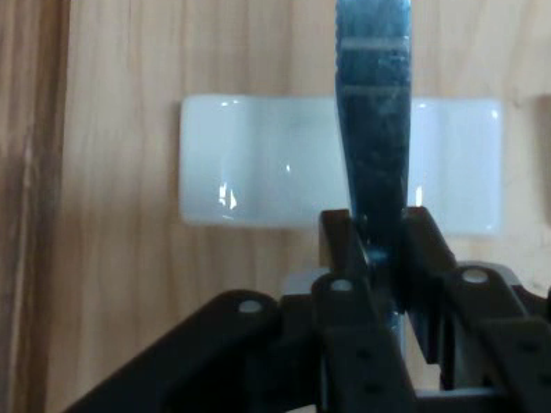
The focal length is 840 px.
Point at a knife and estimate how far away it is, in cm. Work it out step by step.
Location: (374, 31)
Edges: (336, 41), (409, 41)
Span in pixels = 409 - 336 = 73 px
True span: about 1.5 cm
Distance = focal length * true span / span in pixels = 840 * 1.5 / 73 = 17.3 cm
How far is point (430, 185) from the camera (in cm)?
25.7
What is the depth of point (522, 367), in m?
0.11
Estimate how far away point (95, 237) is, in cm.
29.5
